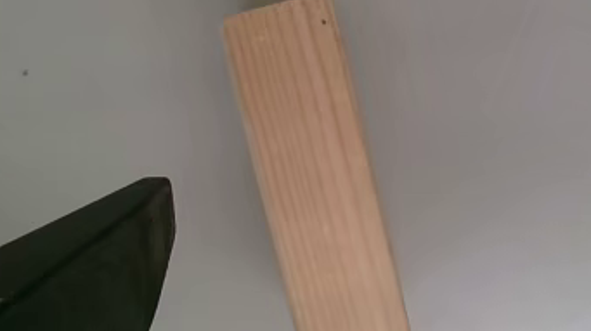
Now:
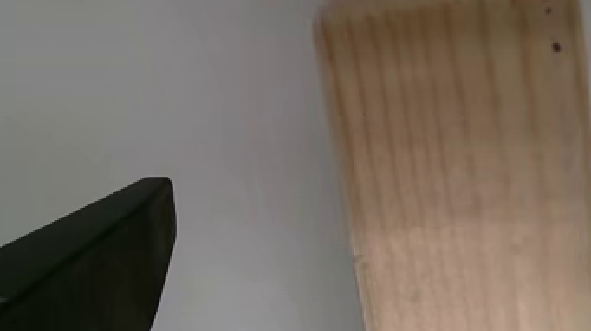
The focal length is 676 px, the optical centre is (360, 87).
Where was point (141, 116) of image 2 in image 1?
[126, 116]
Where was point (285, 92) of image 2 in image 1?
[213, 94]
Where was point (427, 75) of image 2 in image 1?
[272, 48]
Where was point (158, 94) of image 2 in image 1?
[137, 101]
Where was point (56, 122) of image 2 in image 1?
[74, 123]
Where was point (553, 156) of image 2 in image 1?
[331, 79]
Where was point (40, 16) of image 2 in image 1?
[65, 59]
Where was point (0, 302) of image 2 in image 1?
on the gripper
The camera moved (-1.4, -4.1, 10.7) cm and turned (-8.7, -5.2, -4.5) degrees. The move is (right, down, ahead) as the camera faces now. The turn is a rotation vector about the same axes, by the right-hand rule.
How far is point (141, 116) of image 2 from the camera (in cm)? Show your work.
In image 1: (126, 116)
Lens distortion: small
With the camera's turn undone = (126, 116) rotated by (8.7, 5.2, 4.5) degrees = (194, -2)
Disparity in y = -2 - 116 = -118 px
Pixels from centre = -2 - 87 = -89 px
Depth = (focal length × move down - pixels from centre × move ahead) / disparity = (676 × (-4.1) - (-89) × 10.7) / (-118) = (-2771.6 - (-952.3)) / (-118) = -1819.3 / (-118) = 15.4 cm
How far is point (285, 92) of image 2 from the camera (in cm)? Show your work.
In image 1: (213, 94)
Lens distortion: small
With the camera's turn undone = (213, 94) rotated by (8.7, 5.2, 4.5) degrees = (279, -18)
Disparity in y = -18 - 92 = -110 px
Pixels from centre = -18 - 87 = -105 px
Depth = (focal length × move down - pixels from centre × move ahead) / disparity = (676 × (-4.1) - (-105) × 10.7) / (-110) = (-2771.6 - (-1123.5)) / (-110) = -1648.1 / (-110) = 15.0 cm
